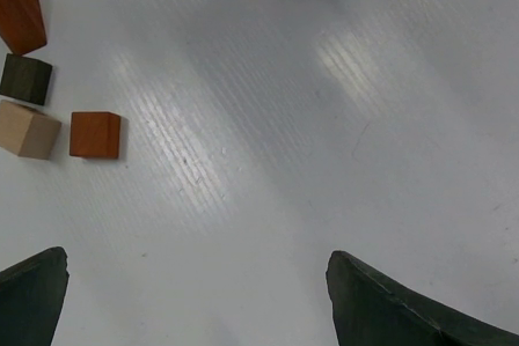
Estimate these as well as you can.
Which of the tan cube near (23, 131) or the dark cube near (26, 75) leaves more empty space between itself and the top of the image?
A. the tan cube
B. the dark cube
A. the tan cube
In standard image coordinates, is the x value of the dark cube near (26, 75) greater than half the image width?
A. yes
B. no
B. no
